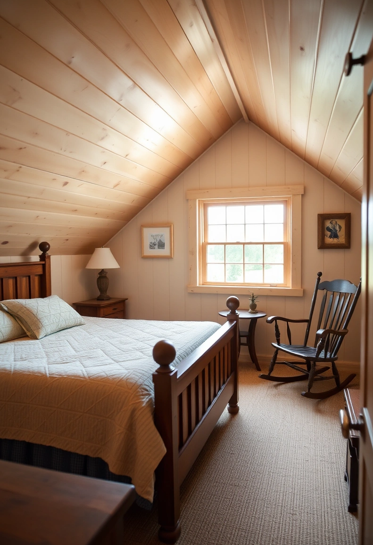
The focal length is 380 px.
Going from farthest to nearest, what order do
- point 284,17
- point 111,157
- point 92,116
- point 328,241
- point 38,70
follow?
point 328,241, point 111,157, point 92,116, point 38,70, point 284,17

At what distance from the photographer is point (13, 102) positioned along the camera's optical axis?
7.01 ft

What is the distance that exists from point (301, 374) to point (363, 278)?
10.5 feet

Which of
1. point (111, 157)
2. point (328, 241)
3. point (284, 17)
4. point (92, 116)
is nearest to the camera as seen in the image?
point (284, 17)

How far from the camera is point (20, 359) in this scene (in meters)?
2.24

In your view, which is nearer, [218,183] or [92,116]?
[92,116]

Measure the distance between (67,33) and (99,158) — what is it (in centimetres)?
125

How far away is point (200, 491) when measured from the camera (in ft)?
7.08

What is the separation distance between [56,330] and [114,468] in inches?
60.1

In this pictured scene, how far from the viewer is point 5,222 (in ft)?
10.4

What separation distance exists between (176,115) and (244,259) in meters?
1.96

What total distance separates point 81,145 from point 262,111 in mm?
1773

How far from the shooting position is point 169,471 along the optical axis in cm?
178

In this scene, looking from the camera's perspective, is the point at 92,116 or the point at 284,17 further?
the point at 92,116

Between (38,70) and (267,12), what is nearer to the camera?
(267,12)

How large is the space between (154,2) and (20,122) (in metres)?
1.04

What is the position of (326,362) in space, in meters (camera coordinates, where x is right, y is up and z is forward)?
(1.56, -1.01, 4.19)

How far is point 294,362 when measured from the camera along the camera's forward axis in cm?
417

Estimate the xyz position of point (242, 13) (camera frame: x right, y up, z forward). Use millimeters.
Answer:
(289, 1330, 1914)

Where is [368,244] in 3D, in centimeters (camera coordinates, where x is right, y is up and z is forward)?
(49, 7, 100)

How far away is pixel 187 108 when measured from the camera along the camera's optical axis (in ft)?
10.8

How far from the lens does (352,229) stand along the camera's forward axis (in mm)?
4024

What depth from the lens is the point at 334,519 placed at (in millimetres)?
1919
